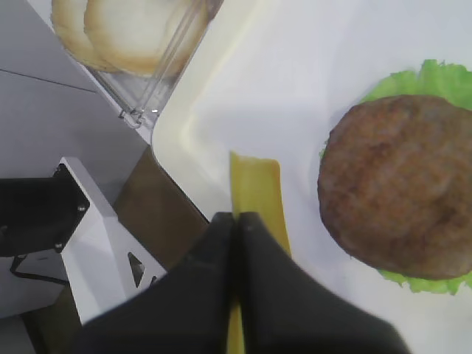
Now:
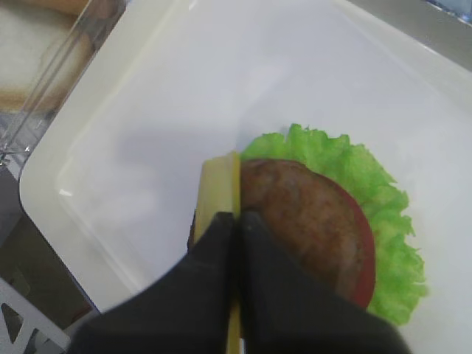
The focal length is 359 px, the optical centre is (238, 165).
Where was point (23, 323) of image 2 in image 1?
[144, 271]
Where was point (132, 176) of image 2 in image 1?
[250, 129]
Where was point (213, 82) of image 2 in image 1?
[329, 30]
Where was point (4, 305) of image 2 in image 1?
[130, 254]
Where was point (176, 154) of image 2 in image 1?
[293, 105]
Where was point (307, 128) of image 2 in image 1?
[442, 63]
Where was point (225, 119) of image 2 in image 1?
[343, 66]
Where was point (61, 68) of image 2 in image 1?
[186, 32]
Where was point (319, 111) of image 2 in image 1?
[450, 47]
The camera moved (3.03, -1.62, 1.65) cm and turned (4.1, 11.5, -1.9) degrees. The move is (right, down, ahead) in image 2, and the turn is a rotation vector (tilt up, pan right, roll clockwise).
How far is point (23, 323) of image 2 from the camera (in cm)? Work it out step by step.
Match in image 1: (144, 271)
Lens distortion: small
Without the rotation = (144, 271) rotated by (-4.1, -11.5, 1.9) degrees = (53, 305)
Parallax in x = 53 - 23 = 30 px
Pixels from centre = 53 - 238 = -185 px
Depth = (focal length * move right - pixels from centre * move ahead) / parallax = (359 * 3.03 - (-185) * 1.65) / 30 = (1087.77 - (-305.25)) / 30 = 1393.02 / 30 = 46.4 cm
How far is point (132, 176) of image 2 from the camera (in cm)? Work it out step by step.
Match in image 1: (250, 129)
Lens distortion: small
Without the rotation = (250, 129) rotated by (-4.1, -11.5, 1.9) degrees = (178, 154)
Parallax in x = 178 - 132 = 46 px
Pixels from centre = 178 - 238 = -60 px
Depth = (focal length * move right - pixels from centre * move ahead) / parallax = (359 * 3.03 - (-60) * 1.65) / 46 = (1087.77 - (-99)) / 46 = 1186.77 / 46 = 25.8 cm
